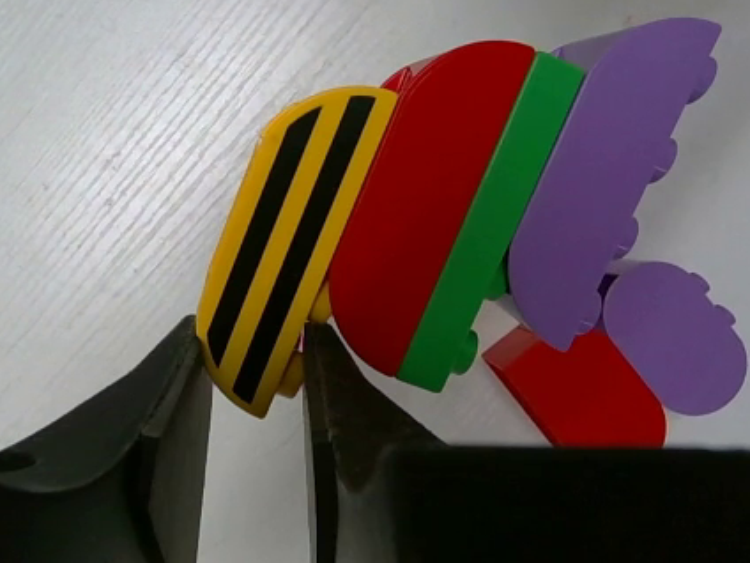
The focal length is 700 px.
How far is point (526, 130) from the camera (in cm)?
12.1
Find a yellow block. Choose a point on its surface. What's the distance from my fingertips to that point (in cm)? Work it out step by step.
Where the fingertips would meet: at (258, 336), depth ≈ 14.9 cm
Yellow block: at (315, 154), depth ≈ 12.0 cm
Forward = object depth − fingertip depth = 12.0 − 14.9 = -2.9 cm
Right of the fingertips ≈ 1.1 cm
Down from the fingertips ≈ -3.4 cm
Total distance = √(forward² + right² + down²) = √((-2.9)² + 1.1² + (-3.4)²) = 4.6 cm
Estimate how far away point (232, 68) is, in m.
0.29
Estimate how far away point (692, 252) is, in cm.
28.7
